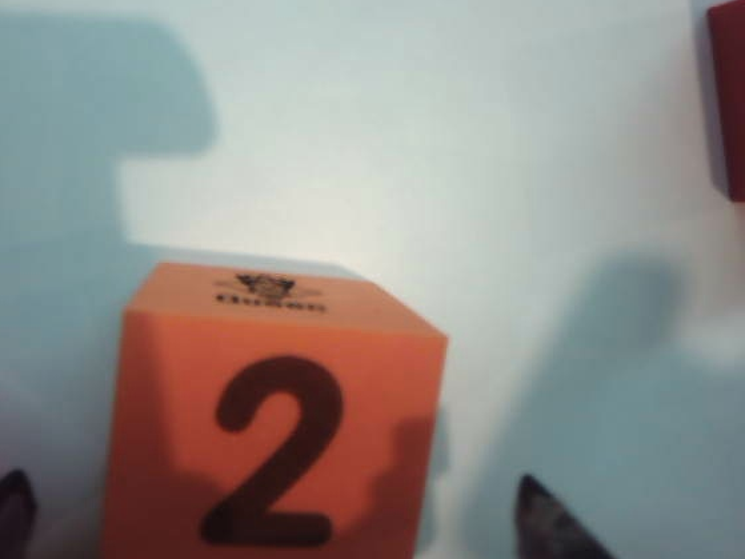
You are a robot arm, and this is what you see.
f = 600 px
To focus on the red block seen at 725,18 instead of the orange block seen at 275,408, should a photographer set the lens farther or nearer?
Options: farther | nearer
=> farther
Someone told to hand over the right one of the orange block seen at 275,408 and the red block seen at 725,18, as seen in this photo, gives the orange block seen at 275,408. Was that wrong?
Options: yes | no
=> yes
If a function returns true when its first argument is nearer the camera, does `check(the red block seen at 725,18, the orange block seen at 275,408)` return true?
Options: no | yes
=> no
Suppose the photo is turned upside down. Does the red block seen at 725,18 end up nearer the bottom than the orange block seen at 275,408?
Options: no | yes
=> yes
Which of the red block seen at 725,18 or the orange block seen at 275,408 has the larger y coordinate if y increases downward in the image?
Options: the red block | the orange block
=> the orange block
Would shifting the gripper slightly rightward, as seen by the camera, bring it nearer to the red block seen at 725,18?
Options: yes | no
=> yes
